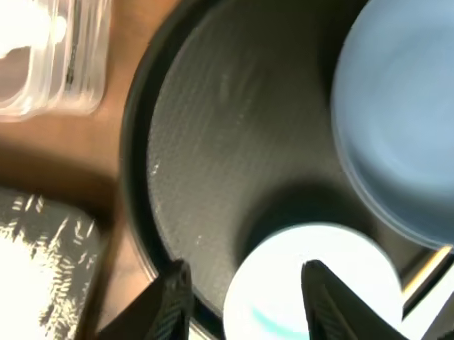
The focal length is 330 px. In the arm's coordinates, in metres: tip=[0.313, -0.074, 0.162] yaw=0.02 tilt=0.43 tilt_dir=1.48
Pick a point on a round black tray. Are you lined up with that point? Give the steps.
Round black tray: at (230, 166)
Spot straight below the gripper: (236, 196)
Offset right in the image ≈ -0.005 m
Offset up in the image ≈ 0.024 m
Image right, in the arm's axes = (cos(yaw), sin(yaw)) = (cos(0.02), sin(0.02)) = (1.000, 0.020)
Image up, in the arm's axes = (-sin(yaw), cos(yaw)) = (-0.020, 1.000)
Move = offset right × image right + offset up × image up = -0.005 × (1.000, 0.020) + 0.024 × (-0.020, 1.000) = (-0.005, 0.024) m
New position = tip + move = (0.313, -0.074) + (-0.005, 0.024) = (0.308, -0.050) m
Length of the move = √((-0.005)² + 0.024²) = 0.025 m
Lined up (within 0.02 m)? 0.025 ≥ 0.02, so no
